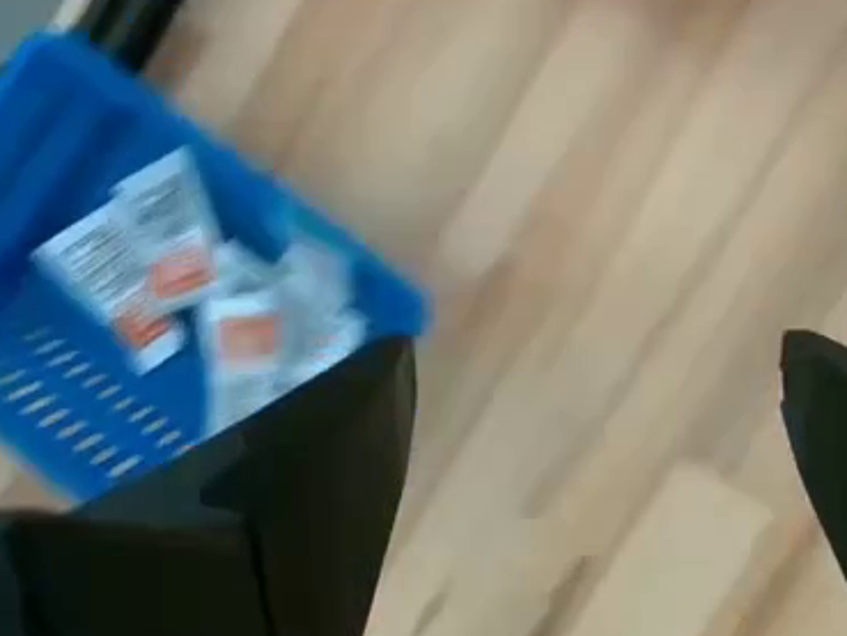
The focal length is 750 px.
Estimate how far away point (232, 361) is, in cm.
27.1
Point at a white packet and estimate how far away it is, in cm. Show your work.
Position in the image: (88, 258)
Endpoints: (69, 228), (160, 364)
Span in the image = sqrt((160 - 69)^2 + (364 - 228)^2) = 164 px
Actual span ≈ 6.1 cm
Distance from the camera = focal length * actual span / span in the image = 750 * 6.1 / 164 = 27.9 cm
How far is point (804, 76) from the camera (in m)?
0.279
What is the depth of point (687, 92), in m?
0.280
